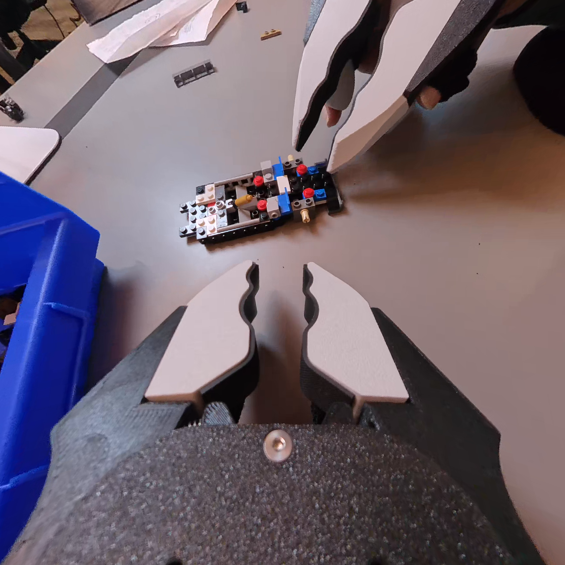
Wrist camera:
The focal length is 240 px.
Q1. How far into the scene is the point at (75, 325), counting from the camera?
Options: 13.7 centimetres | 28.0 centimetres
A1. 13.7 centimetres

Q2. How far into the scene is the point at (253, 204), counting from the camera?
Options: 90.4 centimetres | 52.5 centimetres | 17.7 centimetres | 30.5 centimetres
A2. 17.7 centimetres

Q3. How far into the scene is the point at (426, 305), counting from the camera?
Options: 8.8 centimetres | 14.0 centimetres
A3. 14.0 centimetres

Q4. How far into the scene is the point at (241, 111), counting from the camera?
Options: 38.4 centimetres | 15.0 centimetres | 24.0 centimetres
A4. 24.0 centimetres

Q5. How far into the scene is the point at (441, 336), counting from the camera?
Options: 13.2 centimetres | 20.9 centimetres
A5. 13.2 centimetres

